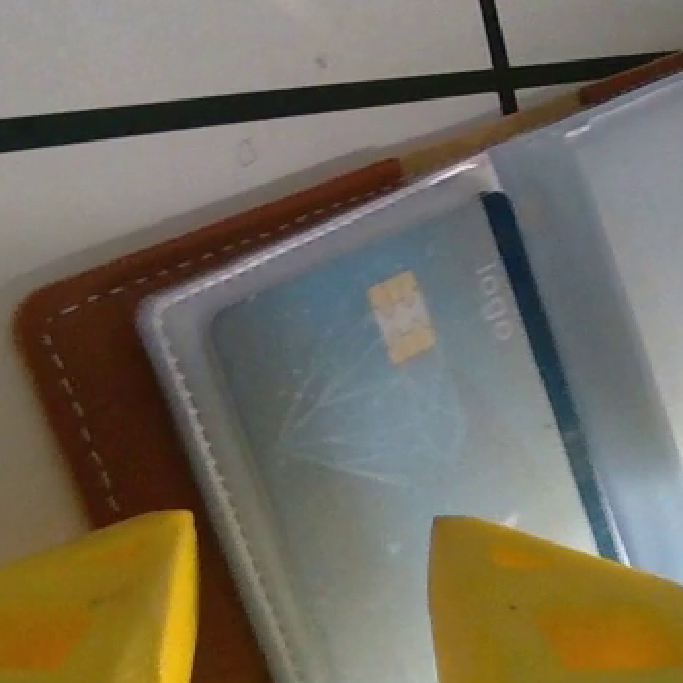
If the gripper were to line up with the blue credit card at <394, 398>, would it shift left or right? right
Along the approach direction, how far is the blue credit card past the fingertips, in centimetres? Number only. 2.0
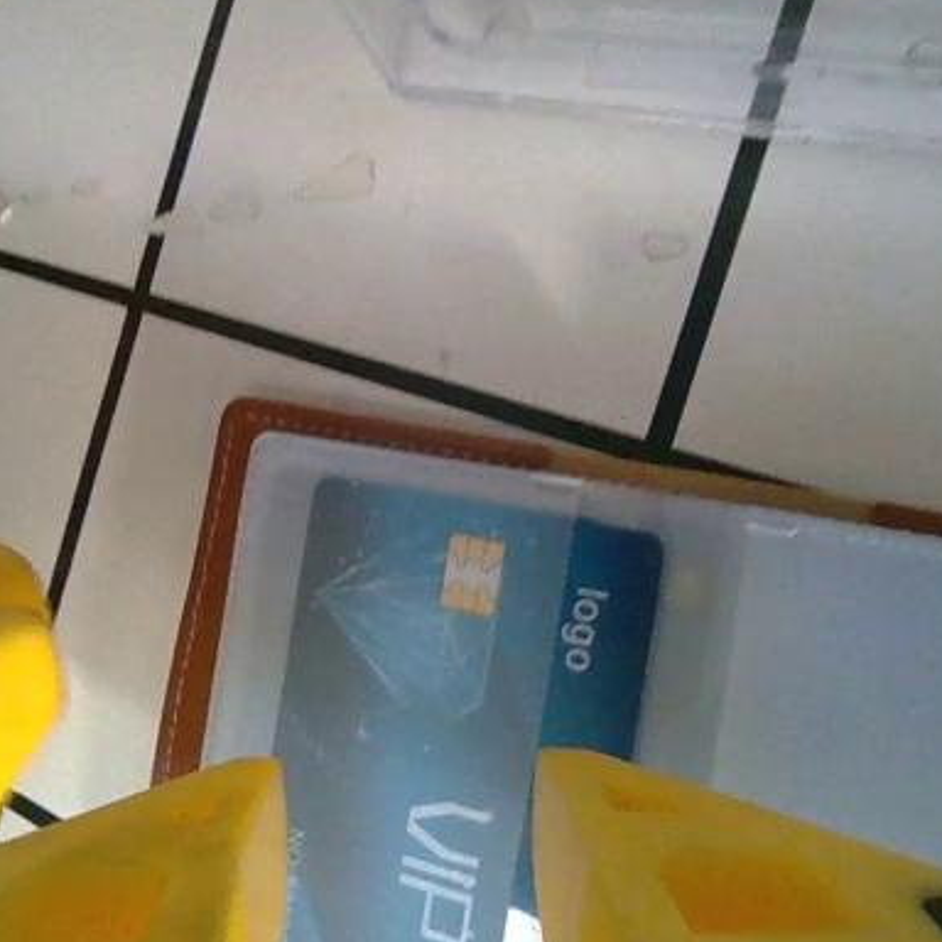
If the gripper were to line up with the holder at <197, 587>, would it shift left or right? left
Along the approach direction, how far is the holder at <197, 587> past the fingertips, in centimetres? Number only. 7.3
